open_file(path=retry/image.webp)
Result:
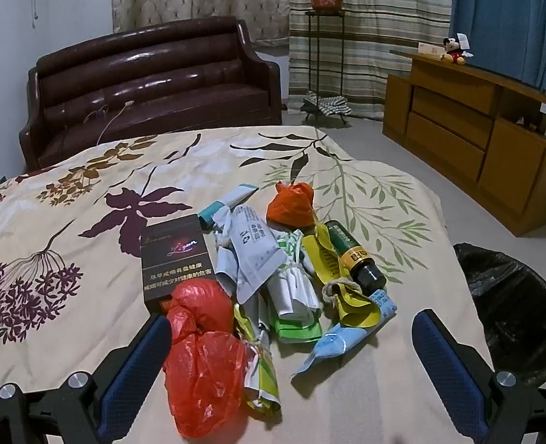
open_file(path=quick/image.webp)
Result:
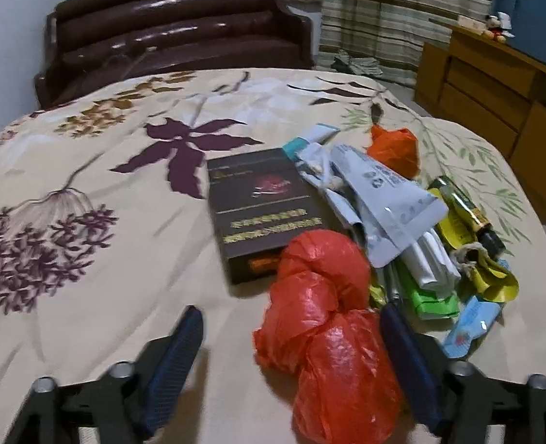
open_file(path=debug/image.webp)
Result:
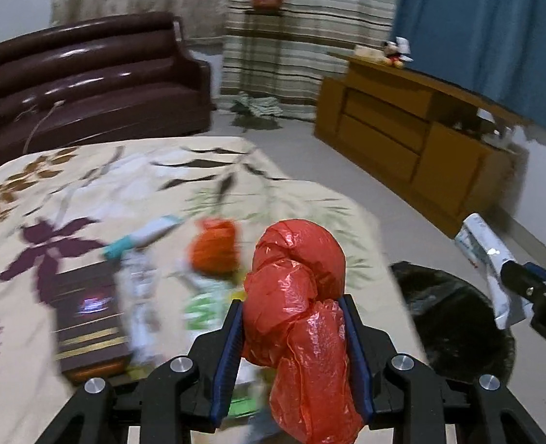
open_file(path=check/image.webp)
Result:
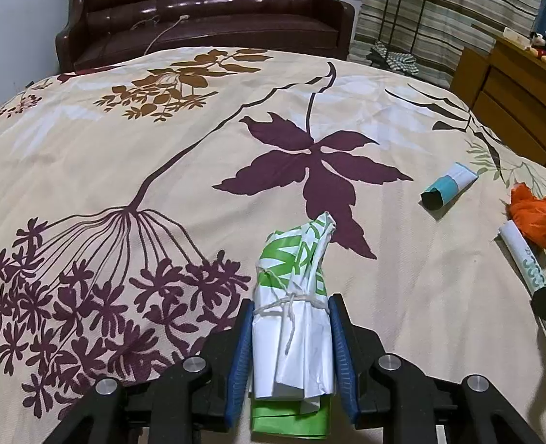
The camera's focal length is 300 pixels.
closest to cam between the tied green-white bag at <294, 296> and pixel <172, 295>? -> tied green-white bag at <294, 296>
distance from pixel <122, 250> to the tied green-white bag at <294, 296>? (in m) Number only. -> 0.093
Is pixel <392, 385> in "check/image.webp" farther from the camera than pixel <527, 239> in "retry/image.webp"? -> Nope
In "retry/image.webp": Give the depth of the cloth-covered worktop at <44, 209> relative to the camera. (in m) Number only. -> 0.336
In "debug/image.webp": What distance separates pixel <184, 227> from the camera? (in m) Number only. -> 0.280
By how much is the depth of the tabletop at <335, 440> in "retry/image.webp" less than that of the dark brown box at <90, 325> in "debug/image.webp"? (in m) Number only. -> 0.034
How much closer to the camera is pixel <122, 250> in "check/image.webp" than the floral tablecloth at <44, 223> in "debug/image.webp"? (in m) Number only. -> 0.121
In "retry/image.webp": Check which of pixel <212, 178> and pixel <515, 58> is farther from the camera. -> pixel <515, 58>
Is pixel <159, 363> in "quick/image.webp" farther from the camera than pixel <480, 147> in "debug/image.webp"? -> Nope
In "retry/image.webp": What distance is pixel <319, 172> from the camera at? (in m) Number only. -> 0.360
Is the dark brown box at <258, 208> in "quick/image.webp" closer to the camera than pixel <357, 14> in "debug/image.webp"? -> Yep
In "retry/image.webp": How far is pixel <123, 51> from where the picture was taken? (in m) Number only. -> 1.875
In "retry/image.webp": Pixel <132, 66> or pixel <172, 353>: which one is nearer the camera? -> pixel <172, 353>
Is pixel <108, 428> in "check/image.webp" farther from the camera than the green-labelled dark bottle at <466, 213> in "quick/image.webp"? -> Nope
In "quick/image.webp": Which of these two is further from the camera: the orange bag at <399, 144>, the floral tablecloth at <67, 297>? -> orange bag
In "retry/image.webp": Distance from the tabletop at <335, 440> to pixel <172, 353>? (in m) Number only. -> 0.096
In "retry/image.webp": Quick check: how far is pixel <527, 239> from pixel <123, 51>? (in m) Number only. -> 2.955
